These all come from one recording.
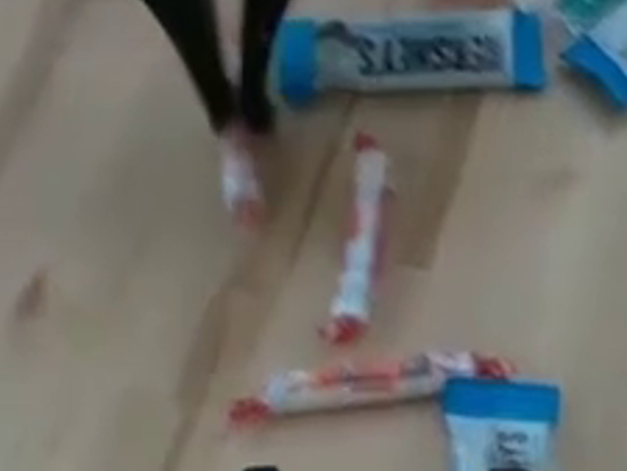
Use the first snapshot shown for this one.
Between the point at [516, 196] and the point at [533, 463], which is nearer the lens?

The point at [533, 463].

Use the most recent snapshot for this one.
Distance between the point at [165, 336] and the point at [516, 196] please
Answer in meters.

0.125 m.

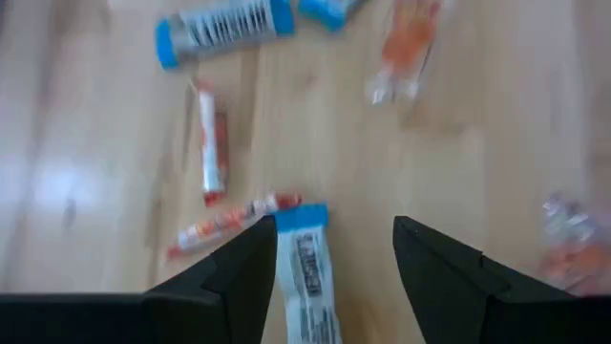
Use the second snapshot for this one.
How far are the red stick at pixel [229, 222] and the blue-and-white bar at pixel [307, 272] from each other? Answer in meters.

0.053 m.

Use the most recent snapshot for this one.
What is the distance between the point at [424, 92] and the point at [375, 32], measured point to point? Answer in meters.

0.048 m.

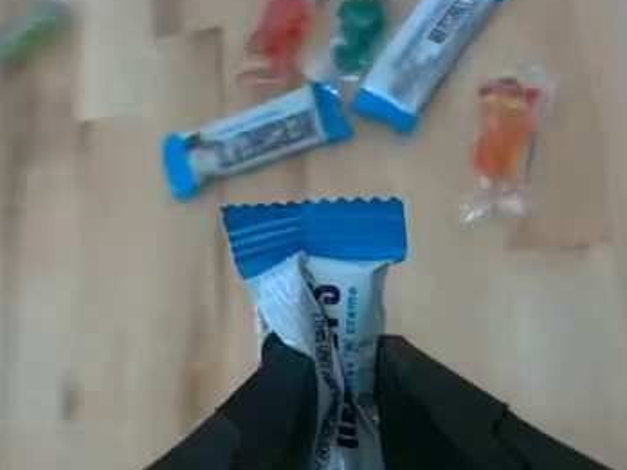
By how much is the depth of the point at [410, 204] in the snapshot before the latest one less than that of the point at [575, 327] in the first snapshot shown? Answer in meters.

0.112 m.

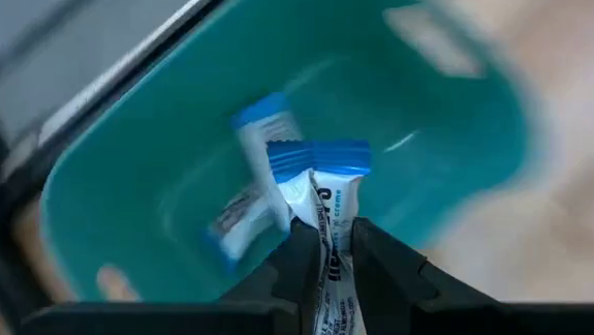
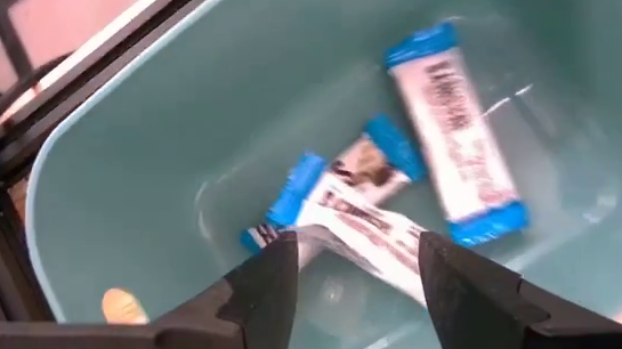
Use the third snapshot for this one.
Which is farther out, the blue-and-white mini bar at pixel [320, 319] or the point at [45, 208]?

The point at [45, 208].

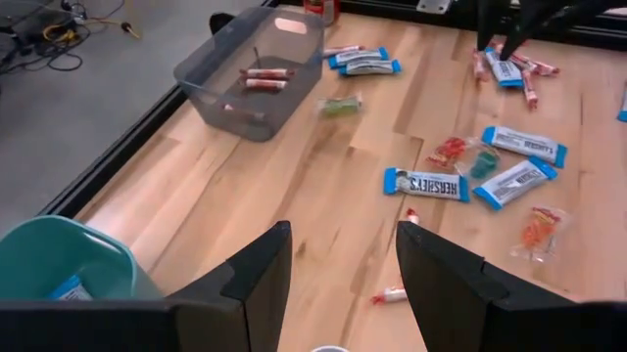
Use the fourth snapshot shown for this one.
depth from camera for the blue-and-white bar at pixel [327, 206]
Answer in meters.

0.103 m.

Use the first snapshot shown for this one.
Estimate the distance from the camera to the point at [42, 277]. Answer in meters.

0.312 m.

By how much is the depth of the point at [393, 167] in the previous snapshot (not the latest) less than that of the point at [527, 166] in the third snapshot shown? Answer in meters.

0.106 m.

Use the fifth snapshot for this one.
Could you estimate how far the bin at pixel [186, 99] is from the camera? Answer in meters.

0.140 m.

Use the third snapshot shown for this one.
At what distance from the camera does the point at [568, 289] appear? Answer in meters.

0.251 m.

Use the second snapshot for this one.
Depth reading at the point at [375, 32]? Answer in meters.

0.186 m.

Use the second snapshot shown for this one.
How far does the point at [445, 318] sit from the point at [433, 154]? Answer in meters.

0.111 m.

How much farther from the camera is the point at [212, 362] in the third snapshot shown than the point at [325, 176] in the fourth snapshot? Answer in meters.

0.171 m.

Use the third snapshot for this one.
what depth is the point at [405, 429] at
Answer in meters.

0.083 m.

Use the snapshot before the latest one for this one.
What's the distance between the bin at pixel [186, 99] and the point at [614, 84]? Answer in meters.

0.161 m.

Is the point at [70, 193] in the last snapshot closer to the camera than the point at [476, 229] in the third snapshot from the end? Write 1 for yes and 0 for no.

0

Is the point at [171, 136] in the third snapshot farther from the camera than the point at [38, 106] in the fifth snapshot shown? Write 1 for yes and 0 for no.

1

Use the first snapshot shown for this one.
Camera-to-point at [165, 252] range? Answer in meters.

0.311 m.

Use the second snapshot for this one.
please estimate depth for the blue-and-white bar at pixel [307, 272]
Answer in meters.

0.159 m.

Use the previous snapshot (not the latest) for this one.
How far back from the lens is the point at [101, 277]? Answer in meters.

0.134 m.

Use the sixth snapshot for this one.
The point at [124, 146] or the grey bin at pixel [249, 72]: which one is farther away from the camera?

The grey bin at pixel [249, 72].

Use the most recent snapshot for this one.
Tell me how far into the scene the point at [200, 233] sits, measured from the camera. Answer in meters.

0.355 m.

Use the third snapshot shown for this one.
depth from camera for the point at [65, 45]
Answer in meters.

0.343 m.

